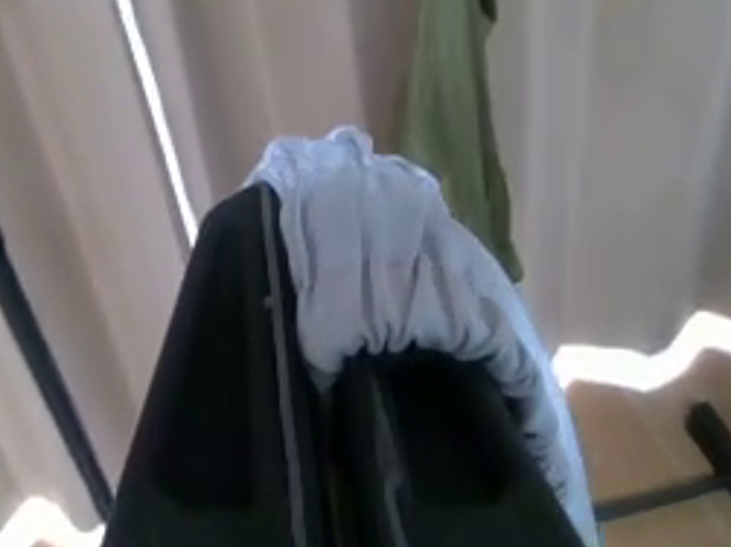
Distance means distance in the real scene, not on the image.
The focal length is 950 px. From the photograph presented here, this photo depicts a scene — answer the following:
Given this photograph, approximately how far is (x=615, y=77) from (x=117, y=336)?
0.580 m

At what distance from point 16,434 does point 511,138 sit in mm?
650

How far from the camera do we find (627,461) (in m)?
1.305

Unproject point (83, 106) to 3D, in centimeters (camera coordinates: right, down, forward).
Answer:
(-25.2, -14.9, 81.2)

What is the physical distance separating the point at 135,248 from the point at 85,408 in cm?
24.9

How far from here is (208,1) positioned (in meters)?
0.794

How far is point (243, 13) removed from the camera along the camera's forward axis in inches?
31.95

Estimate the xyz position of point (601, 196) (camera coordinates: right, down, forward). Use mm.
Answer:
(251, -86, 1084)

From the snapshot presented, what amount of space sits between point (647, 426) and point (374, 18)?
749 millimetres

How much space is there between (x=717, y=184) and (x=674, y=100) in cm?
15.6

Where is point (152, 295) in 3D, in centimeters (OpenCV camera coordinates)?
(-23.0, 2.3, 99.6)

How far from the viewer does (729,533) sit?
4.079ft

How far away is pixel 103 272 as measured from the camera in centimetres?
94.7

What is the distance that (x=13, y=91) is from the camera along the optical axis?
77.8 cm

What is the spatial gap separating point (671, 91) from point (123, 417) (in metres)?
0.704

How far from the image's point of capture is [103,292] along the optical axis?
0.966 meters

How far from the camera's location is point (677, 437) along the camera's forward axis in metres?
1.328

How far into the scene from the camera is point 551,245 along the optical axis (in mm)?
1115
